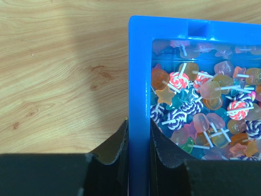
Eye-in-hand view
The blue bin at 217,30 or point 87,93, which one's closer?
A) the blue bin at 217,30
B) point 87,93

A)

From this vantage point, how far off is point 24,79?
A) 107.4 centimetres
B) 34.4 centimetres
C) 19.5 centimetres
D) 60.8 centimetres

C)

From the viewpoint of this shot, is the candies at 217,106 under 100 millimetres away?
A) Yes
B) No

B)

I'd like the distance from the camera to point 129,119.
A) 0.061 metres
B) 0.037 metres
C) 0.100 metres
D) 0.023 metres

C)

